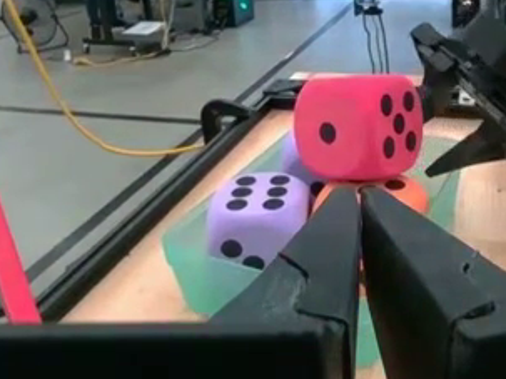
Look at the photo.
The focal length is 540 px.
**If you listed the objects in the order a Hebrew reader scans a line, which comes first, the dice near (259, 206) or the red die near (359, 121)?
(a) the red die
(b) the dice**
a

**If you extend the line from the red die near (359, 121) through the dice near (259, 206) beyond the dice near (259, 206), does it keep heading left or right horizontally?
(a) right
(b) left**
b

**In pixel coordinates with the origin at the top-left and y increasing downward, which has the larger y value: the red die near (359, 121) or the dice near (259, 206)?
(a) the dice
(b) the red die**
a

